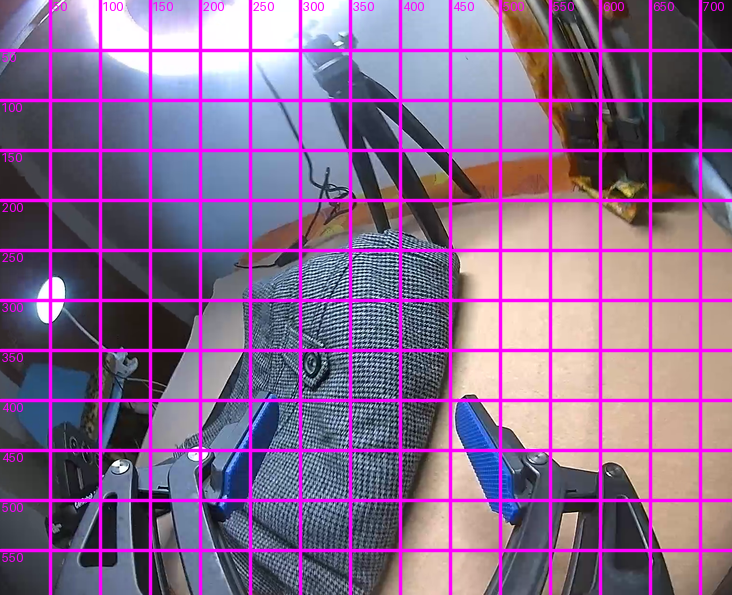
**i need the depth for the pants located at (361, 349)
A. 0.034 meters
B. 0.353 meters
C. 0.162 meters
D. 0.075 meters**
C. 0.162 meters

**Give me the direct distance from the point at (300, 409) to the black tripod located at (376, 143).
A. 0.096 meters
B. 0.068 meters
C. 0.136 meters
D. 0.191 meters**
D. 0.191 meters

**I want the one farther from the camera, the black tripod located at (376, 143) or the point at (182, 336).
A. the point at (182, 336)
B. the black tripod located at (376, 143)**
A. the point at (182, 336)

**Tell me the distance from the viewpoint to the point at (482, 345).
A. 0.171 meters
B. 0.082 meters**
A. 0.171 meters

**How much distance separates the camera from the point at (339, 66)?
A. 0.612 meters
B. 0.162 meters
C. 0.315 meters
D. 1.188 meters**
B. 0.162 meters

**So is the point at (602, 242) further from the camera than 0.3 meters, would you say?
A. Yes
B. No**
B. No

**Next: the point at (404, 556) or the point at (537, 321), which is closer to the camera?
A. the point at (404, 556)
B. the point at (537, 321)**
A. the point at (404, 556)

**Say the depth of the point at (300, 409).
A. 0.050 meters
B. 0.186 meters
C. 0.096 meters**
B. 0.186 meters

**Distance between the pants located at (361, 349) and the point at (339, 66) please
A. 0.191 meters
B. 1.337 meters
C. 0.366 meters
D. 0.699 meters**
A. 0.191 meters

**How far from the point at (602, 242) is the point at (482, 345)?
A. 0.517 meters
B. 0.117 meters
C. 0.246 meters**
B. 0.117 meters

